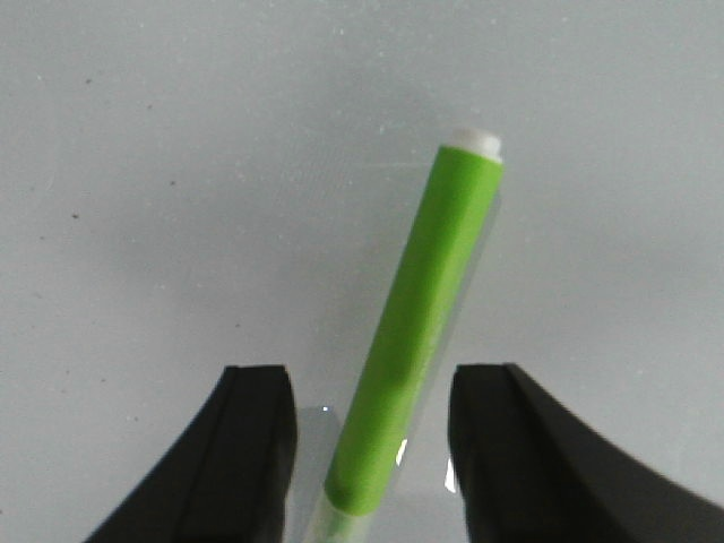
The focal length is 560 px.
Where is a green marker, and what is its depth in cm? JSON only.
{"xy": [466, 172], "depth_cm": 12.5}
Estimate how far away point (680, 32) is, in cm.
13.1
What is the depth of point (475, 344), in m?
0.146
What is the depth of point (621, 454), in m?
0.080
